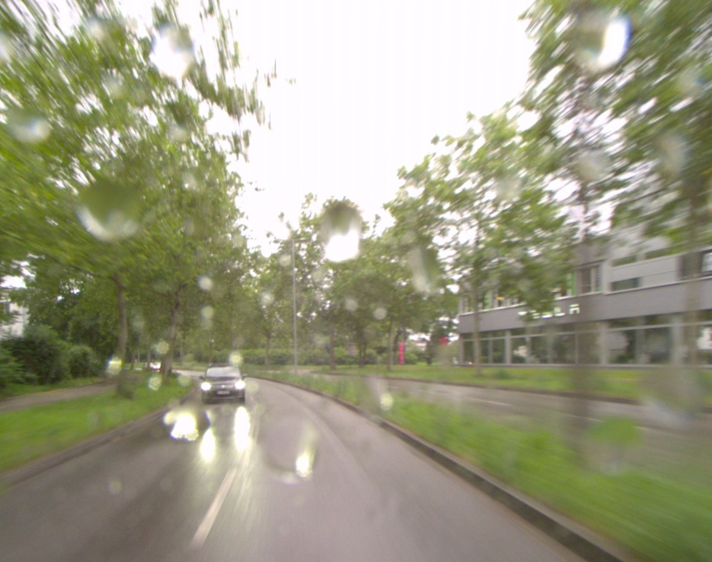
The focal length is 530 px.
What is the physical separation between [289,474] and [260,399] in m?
15.9

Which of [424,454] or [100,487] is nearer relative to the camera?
[100,487]

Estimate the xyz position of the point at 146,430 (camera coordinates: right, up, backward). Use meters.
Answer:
(-5.64, -3.94, -13.27)

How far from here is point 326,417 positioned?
15.2 meters

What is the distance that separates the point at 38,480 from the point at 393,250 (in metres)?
23.4

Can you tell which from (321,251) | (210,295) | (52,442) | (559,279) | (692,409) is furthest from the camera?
(321,251)

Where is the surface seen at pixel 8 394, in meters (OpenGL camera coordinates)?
(-16.57, -5.27, -23.23)

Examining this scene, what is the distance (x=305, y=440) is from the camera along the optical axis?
1100 cm

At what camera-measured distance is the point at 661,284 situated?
31.9m

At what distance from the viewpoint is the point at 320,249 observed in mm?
60267

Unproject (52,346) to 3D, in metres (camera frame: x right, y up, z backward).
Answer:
(-17.73, -3.72, -29.11)

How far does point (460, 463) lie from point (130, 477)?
5.01 metres

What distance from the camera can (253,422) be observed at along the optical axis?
14.1 meters

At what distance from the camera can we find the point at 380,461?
858 cm

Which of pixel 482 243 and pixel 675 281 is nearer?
pixel 482 243

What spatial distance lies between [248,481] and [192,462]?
202cm

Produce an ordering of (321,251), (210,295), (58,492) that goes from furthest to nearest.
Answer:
(321,251)
(210,295)
(58,492)

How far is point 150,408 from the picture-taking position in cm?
1627

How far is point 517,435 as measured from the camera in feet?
24.6

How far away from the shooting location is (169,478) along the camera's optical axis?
7.42 m

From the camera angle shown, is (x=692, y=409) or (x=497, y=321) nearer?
(x=692, y=409)

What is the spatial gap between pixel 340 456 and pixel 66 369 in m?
30.5

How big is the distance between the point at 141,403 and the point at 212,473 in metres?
11.6
